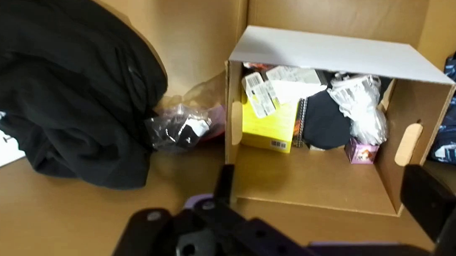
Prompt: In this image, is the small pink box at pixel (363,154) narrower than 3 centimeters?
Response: No.

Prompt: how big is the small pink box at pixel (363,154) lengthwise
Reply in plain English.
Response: Along its longest axis, the small pink box at pixel (363,154) measures 8.5 centimeters.

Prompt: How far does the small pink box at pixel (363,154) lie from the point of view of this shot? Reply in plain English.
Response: Seen from the camera, the small pink box at pixel (363,154) lies at a depth of 80.3 centimeters.

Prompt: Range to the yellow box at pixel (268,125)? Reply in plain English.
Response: In this image, the depth of the yellow box at pixel (268,125) is roughly 79.2 centimeters.

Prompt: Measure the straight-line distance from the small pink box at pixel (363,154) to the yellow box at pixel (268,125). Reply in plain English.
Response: The direct distance between the small pink box at pixel (363,154) and the yellow box at pixel (268,125) works out to 25.8 centimeters.

